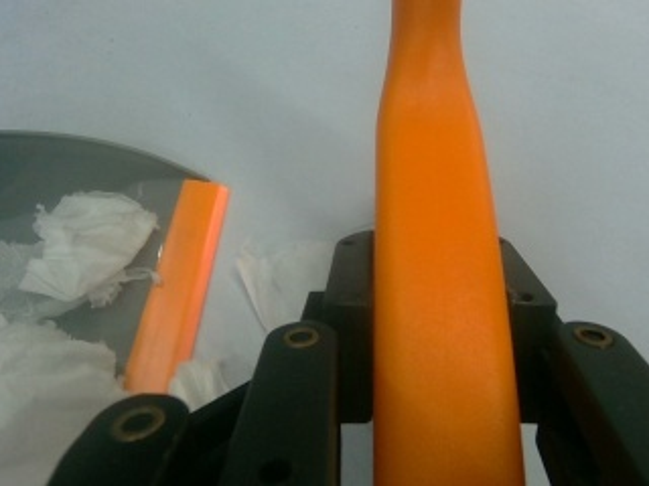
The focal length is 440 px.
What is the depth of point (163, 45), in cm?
21.8
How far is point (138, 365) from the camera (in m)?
0.141
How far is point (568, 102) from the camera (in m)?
0.196
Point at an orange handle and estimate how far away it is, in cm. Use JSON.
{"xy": [449, 438], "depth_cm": 6.5}
